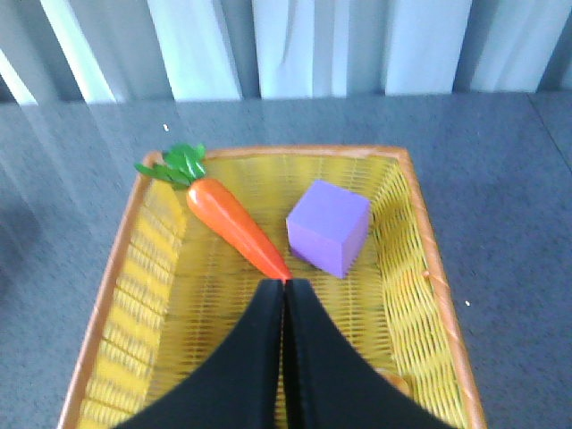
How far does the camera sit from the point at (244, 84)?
66.6 cm.
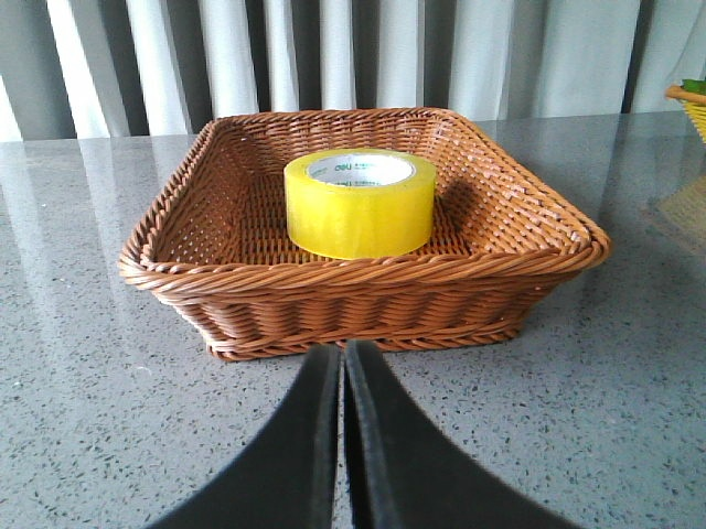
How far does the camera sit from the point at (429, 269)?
24.8 cm.
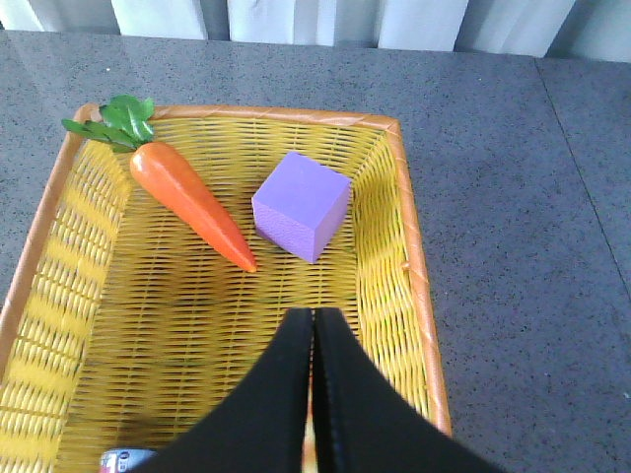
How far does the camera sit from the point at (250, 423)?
6.7 cm.
